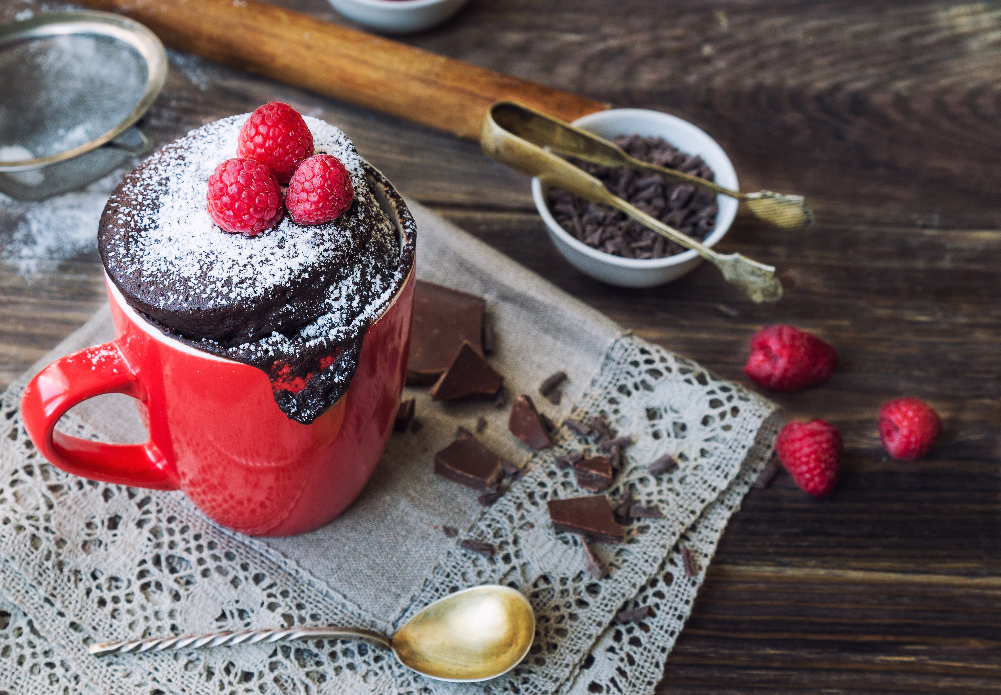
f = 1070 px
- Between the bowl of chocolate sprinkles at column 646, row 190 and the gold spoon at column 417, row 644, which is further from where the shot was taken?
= bowl of chocolate sprinkles
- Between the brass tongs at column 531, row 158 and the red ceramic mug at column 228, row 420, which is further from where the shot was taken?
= brass tongs
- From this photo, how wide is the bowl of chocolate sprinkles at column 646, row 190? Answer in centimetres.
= 6.9
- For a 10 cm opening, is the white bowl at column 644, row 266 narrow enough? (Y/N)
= Y
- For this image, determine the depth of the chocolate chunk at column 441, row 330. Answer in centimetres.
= 35.8
